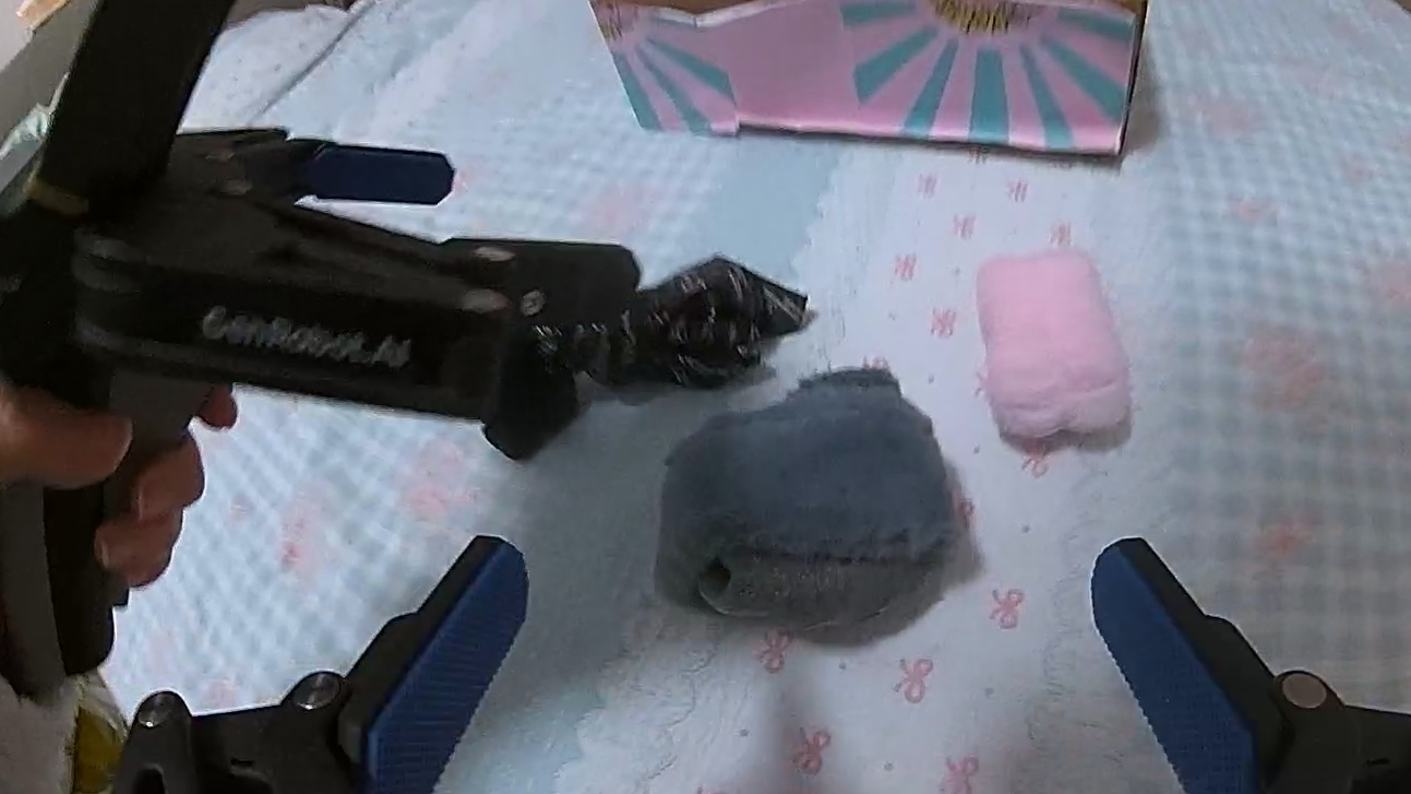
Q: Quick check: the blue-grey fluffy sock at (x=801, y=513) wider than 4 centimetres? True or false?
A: true
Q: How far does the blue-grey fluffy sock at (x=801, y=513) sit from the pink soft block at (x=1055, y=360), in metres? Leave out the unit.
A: 0.114
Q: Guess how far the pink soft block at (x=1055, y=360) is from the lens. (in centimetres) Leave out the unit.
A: 22.8
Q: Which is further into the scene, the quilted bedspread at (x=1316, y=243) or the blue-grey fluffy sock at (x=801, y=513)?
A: quilted bedspread
